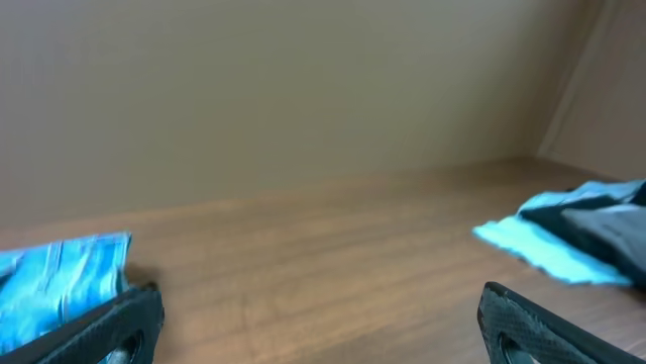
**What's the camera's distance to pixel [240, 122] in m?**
0.584 metres.

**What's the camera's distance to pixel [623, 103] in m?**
0.768 metres.

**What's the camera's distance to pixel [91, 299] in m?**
0.267 metres.

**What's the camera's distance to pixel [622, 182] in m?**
0.776 metres.

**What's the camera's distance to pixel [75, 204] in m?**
0.530 metres.

